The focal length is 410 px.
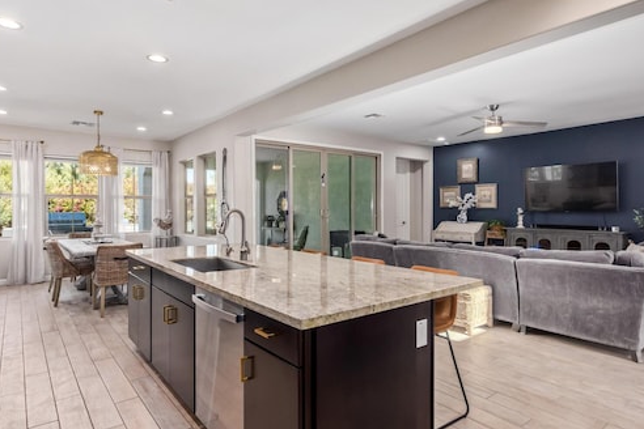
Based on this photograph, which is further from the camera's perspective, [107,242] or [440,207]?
[440,207]

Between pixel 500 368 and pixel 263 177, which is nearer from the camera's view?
pixel 500 368

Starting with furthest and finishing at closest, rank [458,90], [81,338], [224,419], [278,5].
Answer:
[458,90] → [81,338] → [278,5] → [224,419]

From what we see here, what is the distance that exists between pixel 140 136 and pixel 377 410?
23.3 feet

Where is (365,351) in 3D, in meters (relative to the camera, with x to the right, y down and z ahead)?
(0.17, 0.54, 1.62)

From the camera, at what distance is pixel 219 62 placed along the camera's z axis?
3.67 m

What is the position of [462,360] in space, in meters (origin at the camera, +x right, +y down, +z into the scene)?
(1.12, 1.16, 3.28)

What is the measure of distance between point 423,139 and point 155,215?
5.32 m

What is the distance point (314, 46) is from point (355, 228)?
4595 millimetres

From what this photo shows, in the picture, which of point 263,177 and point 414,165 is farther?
point 414,165

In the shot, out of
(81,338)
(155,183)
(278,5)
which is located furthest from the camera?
(155,183)

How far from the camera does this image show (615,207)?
6.35 meters

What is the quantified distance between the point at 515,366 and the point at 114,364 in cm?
309

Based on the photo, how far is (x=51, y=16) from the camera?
2.75m

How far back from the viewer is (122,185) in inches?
289

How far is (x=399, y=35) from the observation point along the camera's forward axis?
3.07 m

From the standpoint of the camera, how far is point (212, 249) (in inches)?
140

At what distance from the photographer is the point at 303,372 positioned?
4.73ft

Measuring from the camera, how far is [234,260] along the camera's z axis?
9.51ft

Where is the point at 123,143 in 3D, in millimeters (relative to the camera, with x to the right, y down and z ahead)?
(-3608, -1301, 7370)

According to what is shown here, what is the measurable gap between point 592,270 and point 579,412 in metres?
1.41

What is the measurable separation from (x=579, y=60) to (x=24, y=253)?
7792mm

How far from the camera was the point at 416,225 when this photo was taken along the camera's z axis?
29.9 ft
